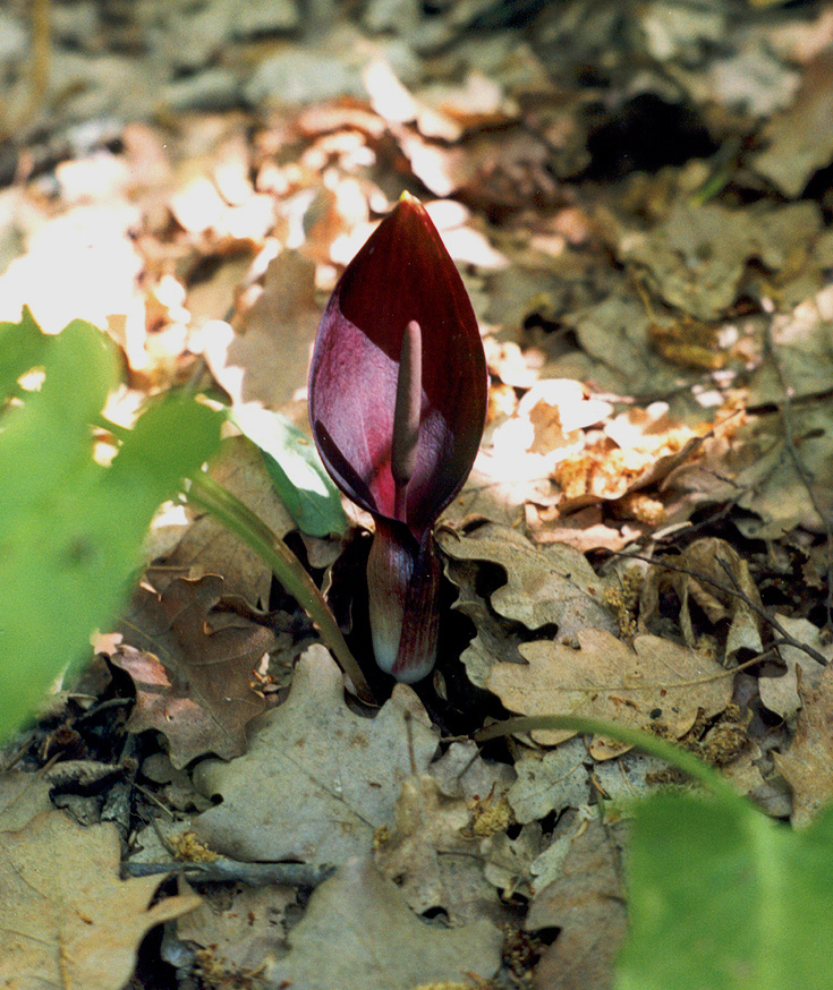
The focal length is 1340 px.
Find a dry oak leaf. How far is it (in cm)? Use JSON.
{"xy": [314, 771], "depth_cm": 35.2}
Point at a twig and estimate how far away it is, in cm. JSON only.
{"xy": [238, 872], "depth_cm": 33.6}
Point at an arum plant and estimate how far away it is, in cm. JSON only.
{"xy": [401, 418], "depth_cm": 34.5}
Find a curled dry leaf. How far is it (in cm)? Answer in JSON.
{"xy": [613, 685], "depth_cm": 36.5}
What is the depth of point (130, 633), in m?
0.39
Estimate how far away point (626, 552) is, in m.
0.40
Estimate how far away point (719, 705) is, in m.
0.36
